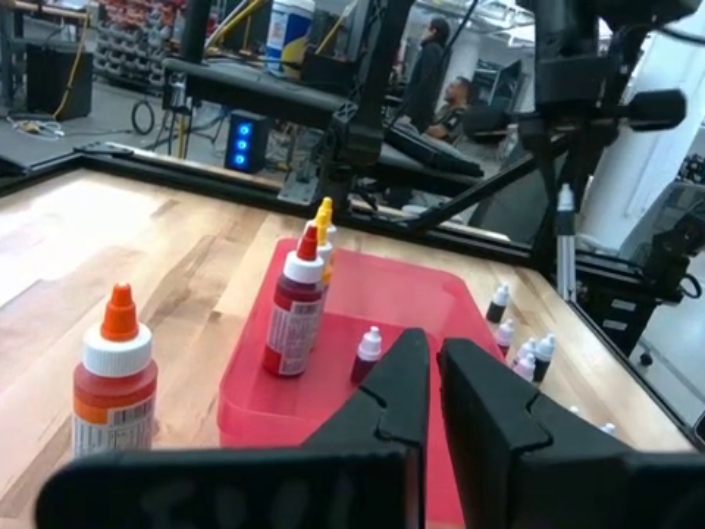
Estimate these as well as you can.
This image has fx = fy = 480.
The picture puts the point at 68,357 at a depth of 37.4 cm.
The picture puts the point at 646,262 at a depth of 87.7 cm.
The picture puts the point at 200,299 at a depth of 49.2 cm.
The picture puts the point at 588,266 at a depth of 86.7 cm.
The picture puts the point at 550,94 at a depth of 40.5 cm.
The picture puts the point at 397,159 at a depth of 106.7 cm.
